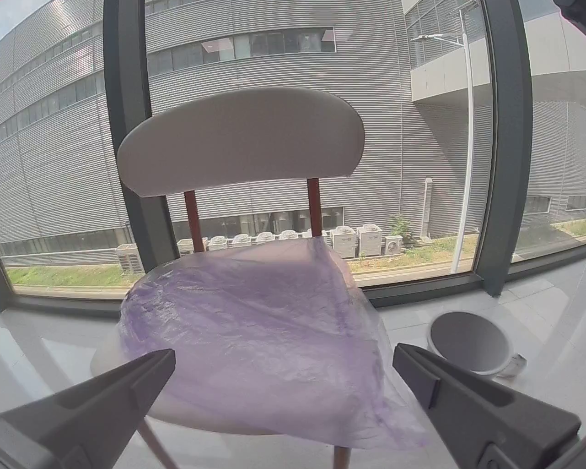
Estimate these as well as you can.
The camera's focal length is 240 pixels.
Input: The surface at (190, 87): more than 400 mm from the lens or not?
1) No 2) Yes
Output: 2
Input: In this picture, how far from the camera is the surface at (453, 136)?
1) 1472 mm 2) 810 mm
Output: 2
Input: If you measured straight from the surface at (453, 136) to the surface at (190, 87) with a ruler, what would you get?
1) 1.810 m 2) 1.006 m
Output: 2
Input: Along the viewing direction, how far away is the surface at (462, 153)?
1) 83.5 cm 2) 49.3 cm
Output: 1
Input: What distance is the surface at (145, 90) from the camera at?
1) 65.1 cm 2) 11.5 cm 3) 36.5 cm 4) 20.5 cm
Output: 1
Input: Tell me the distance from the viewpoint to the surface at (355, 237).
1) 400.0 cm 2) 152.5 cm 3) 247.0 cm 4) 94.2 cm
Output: 4
